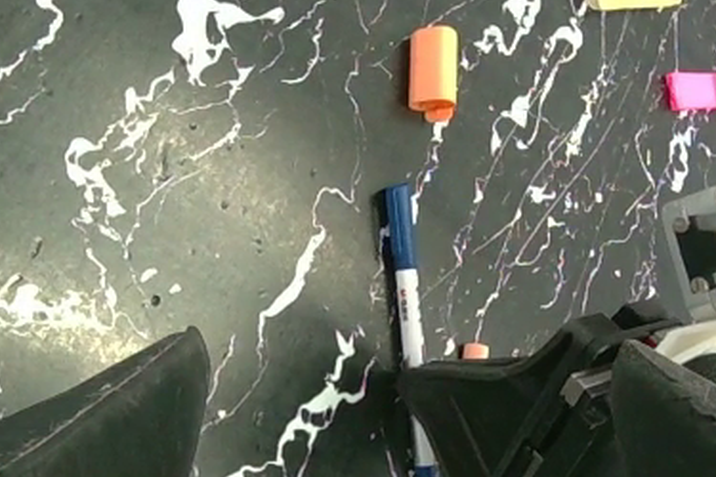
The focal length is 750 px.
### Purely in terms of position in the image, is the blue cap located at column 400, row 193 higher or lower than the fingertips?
Higher.

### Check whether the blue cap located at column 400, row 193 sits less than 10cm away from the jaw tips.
No.

